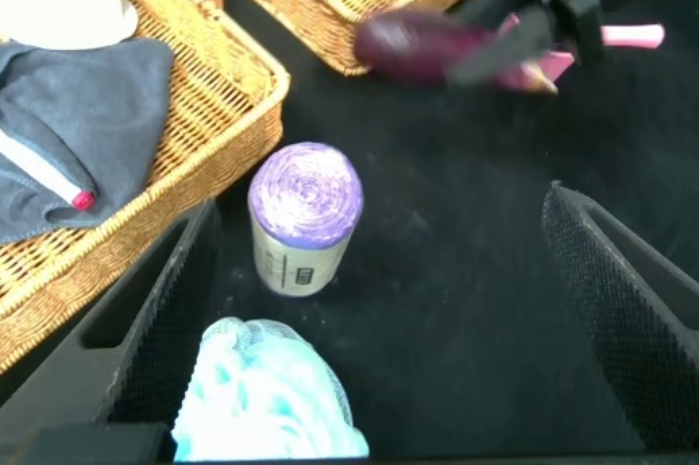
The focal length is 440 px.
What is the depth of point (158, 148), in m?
0.342
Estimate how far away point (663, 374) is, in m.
0.078
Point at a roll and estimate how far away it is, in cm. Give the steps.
Pixel: (305, 200)
Edges: (251, 219), (358, 219)
Apparent size = 358 - 251 = 107 px
Actual size ≈ 5.8 cm
Depth = focal length × actual size / apparent size = 440 × 5.8 / 107 = 23.9 cm
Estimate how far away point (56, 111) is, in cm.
31.2
